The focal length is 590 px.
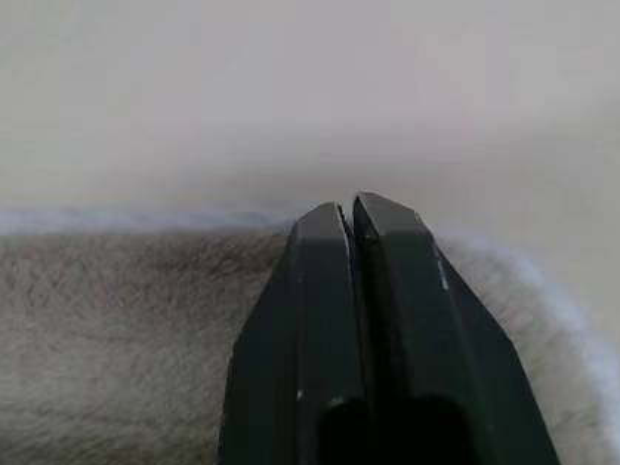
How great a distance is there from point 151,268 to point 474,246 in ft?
0.177

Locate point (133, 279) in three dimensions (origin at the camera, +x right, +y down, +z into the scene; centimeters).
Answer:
(-2.9, 0.8, 9.6)

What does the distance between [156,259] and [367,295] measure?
0.040 metres

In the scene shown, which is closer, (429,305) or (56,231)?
(429,305)

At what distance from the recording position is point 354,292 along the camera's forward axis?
73mm

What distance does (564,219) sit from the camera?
101mm

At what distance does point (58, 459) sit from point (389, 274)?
0.056 meters

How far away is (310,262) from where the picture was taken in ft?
0.243

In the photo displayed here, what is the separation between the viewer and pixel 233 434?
2.31 inches

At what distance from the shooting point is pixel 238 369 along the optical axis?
64mm

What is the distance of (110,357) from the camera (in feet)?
0.302

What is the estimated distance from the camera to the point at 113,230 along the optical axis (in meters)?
0.096

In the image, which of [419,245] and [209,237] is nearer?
[419,245]

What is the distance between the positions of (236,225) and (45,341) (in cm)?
3.6

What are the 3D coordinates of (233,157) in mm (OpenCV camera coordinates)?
(-14, -14, 107)

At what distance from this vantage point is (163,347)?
0.092 metres

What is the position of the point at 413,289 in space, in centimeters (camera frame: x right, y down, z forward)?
(1.2, 0.6, 6.7)

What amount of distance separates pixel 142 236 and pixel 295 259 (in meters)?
0.034

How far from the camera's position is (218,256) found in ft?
0.318

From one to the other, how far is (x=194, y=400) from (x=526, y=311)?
5.3 cm

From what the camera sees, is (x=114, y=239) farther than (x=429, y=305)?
Yes
